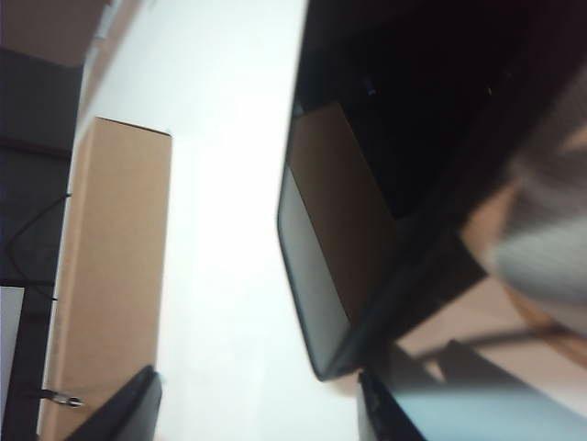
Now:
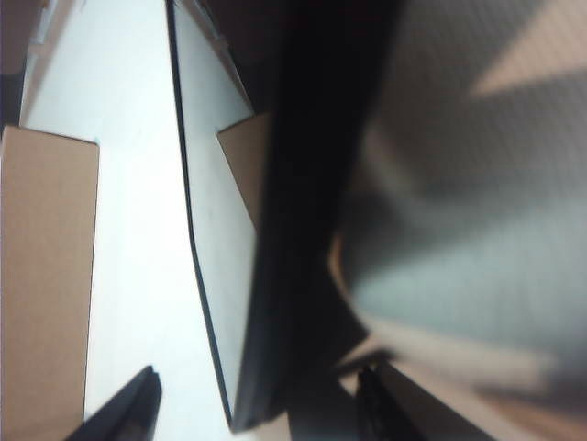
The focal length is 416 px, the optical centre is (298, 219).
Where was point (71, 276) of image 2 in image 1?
[146, 253]
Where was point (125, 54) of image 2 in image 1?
[199, 53]
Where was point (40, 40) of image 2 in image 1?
[102, 35]
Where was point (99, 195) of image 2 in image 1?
[171, 182]
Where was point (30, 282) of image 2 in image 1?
[112, 257]
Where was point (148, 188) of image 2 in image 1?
[224, 177]
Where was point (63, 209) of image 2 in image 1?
[140, 193]
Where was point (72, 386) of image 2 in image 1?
[144, 352]
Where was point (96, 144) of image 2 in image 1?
[170, 136]
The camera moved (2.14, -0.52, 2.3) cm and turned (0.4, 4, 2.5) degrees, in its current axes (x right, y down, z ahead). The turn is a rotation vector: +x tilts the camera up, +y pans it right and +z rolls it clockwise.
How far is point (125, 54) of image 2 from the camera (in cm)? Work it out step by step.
Same point in image 1: (199, 53)
Lens distortion: small
With the camera's turn undone = (199, 53) rotated by (-0.4, -4, -2.5) degrees = (161, 58)
Parallax in x = 161 - 125 = 36 px
Pixels from centre = 161 - 298 = -137 px
Depth = (focal length · move right - pixels from centre · move ahead) / parallax = (416 · 2.14 - (-137) · 2.3) / 36 = (890.24 - (-315.1)) / 36 = 1205.34 / 36 = 33.5 cm
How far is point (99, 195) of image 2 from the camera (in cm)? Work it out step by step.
Same point in image 1: (171, 182)
Lens distortion: small
With the camera's turn undone = (171, 182) rotated by (-0.4, -4, -2.5) degrees = (137, 190)
Parallax in x = 137 - 99 = 38 px
Pixels from centre = 137 - 298 = -161 px
Depth = (focal length · move right - pixels from centre · move ahead) / parallax = (416 · 2.14 - (-161) · 2.3) / 38 = (890.24 - (-370.3)) / 38 = 1260.54 / 38 = 33.2 cm
